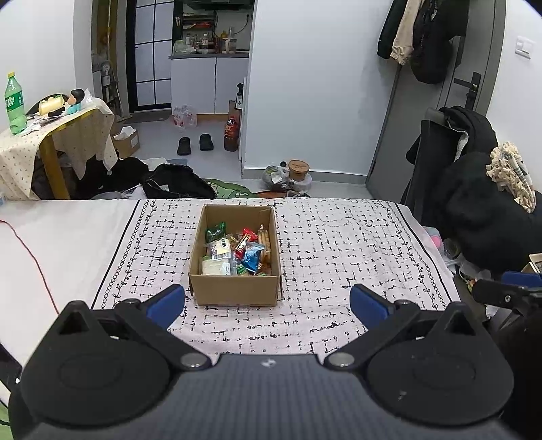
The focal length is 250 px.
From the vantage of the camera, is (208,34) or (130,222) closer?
(130,222)

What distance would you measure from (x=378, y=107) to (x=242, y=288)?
1.550 m

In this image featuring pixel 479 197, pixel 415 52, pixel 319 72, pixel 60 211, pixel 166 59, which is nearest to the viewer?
pixel 479 197

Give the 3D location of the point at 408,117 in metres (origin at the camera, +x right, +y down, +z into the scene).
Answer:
(0.836, -0.647, 1.232)

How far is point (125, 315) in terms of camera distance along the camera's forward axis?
77 millimetres

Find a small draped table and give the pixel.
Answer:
(51, 135)

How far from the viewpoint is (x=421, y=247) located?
60.2cm

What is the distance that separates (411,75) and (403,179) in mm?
659

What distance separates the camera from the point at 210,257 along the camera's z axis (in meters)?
0.517

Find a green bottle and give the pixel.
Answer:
(14, 103)

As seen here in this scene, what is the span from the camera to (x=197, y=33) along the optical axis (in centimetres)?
214.3

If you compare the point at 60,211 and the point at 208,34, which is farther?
the point at 208,34

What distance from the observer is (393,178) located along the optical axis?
145.6cm

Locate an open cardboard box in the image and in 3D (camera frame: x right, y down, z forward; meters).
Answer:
(234, 291), at (-0.058, 0.112, 0.421)

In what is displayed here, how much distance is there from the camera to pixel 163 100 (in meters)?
2.723

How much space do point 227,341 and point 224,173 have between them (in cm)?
145.3

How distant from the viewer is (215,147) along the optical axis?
6.618 feet

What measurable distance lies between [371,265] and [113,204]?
0.738m

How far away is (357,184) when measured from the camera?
5.912ft

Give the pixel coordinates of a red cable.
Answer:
(30, 250)

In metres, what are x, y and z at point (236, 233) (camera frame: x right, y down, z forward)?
(-0.074, 0.016, 0.592)
